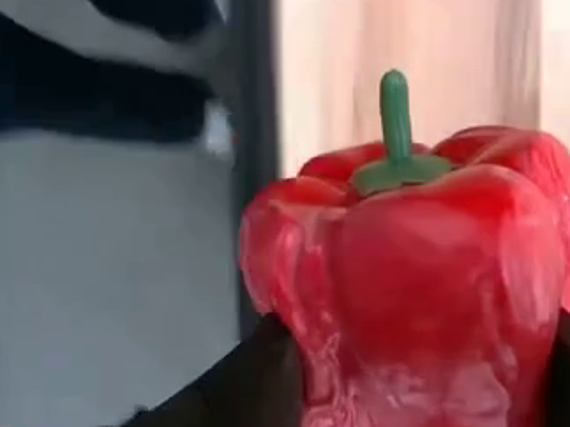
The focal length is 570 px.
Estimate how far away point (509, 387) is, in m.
0.081
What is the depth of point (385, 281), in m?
0.080
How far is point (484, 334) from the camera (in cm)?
7.8
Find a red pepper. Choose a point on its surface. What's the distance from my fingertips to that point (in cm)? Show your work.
Where the fingertips would meet: pixel (420, 331), depth ≈ 10.9 cm
Red pepper: pixel (413, 246), depth ≈ 7.7 cm
Ahead = object depth - fingertip depth = 7.7 - 10.9 = -3.2 cm
Right of the fingertips ≈ -0.4 cm
Down from the fingertips ≈ -1.7 cm
Straight-line distance = sqrt(ahead^2 + right^2 + down^2) = sqrt((-3.2)^2 + (-0.4)^2 + (-1.7)^2) = 3.6 cm
